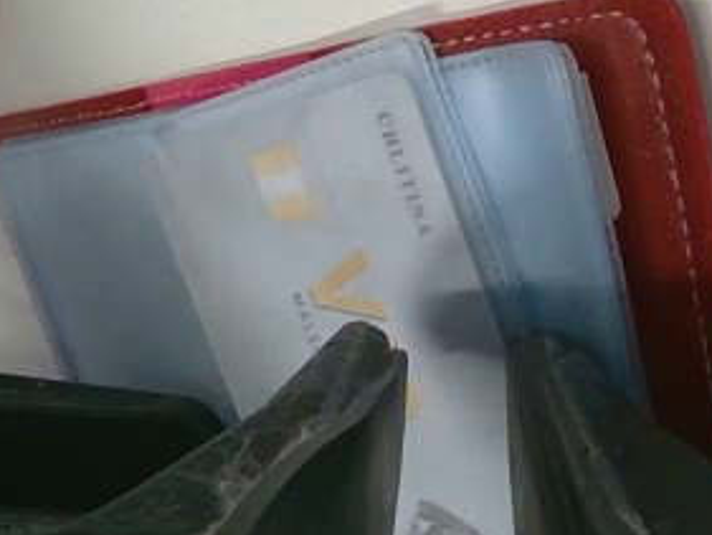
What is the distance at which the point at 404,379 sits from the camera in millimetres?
148

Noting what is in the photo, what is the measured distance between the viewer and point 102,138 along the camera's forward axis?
0.197m

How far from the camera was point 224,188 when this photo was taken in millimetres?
173

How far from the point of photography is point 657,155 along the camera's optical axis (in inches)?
4.98

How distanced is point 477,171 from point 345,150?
0.85 inches

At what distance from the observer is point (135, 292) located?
207mm

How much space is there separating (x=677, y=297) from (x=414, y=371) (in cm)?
4.5

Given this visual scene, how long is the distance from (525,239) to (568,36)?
1.06 inches

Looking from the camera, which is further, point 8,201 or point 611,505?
point 8,201

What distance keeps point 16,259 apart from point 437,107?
0.121 metres

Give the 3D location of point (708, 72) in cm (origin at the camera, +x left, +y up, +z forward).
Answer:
(-4.1, 2.3, 12.2)

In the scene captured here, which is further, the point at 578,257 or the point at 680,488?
the point at 578,257

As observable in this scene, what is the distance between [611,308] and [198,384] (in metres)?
0.093

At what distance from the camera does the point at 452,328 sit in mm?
154

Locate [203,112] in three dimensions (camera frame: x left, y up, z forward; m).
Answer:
(0.023, 0.024, 0.171)

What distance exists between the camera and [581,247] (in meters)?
0.135

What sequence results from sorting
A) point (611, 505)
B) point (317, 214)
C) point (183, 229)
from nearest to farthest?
point (611, 505), point (317, 214), point (183, 229)

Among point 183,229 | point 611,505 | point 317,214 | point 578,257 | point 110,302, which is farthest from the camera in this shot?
point 110,302

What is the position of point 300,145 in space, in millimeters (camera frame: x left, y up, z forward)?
(8, 18, 159)

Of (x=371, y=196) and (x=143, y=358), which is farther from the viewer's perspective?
(x=143, y=358)

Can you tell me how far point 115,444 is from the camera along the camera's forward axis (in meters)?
0.192

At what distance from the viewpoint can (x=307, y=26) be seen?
16.2 centimetres

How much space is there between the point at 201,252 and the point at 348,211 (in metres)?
0.035
